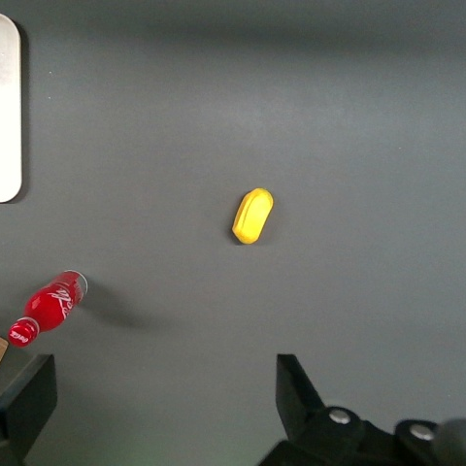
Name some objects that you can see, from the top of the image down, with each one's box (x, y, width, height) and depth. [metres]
- yellow toy: [232, 188, 42, 56]; 0.538 m
- red plastic bottle: [9, 271, 78, 77]; 0.470 m

